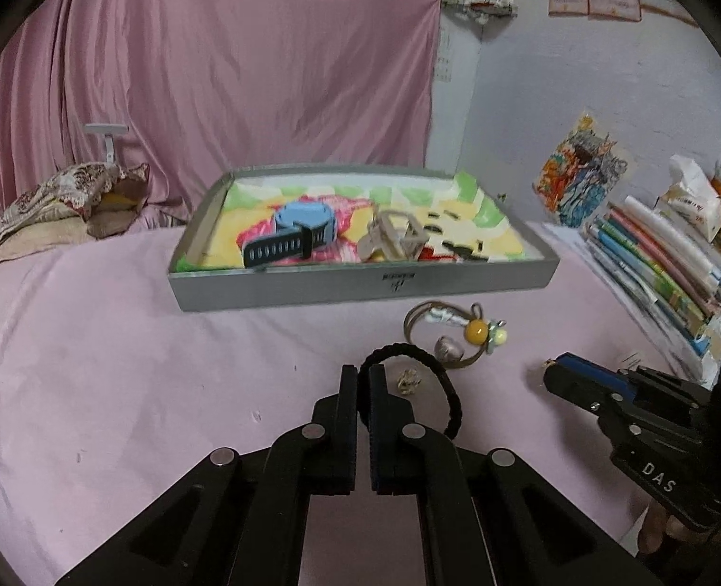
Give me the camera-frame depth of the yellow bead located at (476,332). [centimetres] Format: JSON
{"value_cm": 19.0}

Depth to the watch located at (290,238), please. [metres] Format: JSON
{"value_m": 0.189}

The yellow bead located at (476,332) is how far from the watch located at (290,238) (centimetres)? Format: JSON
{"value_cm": 14.2}

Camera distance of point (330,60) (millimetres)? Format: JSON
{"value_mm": 869}

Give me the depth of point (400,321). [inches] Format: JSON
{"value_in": 8.3}

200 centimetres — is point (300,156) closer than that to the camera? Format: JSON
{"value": true}

